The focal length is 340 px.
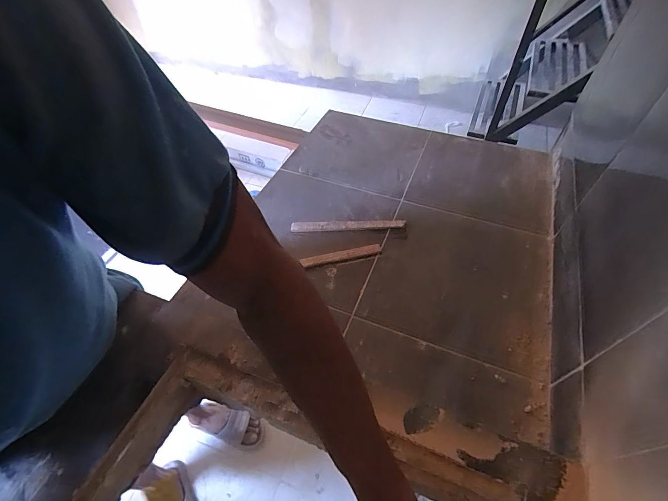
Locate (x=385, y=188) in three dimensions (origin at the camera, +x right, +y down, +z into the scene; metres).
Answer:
(0.113, -0.135, 0.747)

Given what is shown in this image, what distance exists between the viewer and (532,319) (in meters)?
0.547

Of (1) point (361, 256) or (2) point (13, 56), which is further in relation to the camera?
(1) point (361, 256)

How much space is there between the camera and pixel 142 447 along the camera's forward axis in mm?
398

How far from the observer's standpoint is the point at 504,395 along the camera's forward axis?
47.0 cm

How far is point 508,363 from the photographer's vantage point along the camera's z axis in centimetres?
49.9

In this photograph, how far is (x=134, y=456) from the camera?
15.37 inches

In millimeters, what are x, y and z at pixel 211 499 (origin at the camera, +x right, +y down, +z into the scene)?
(-368, 753, 1027)

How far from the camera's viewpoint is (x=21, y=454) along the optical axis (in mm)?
365

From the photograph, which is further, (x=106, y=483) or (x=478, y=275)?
(x=478, y=275)

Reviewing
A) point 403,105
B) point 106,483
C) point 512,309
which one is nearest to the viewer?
point 106,483

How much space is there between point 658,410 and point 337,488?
983 mm

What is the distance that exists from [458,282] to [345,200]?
0.290 m

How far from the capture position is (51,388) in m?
0.261

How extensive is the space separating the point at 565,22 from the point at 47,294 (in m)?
2.559

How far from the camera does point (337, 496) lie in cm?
102.5

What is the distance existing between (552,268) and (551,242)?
0.066 m

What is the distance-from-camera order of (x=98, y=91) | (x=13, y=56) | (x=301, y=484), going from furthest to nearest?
1. (x=301, y=484)
2. (x=98, y=91)
3. (x=13, y=56)

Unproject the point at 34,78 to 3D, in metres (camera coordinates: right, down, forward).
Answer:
(-0.113, -0.065, 0.128)

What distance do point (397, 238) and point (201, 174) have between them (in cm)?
50.1

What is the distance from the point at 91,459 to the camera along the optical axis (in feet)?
1.175

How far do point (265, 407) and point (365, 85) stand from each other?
2639mm

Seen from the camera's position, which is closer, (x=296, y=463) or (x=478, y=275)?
(x=478, y=275)
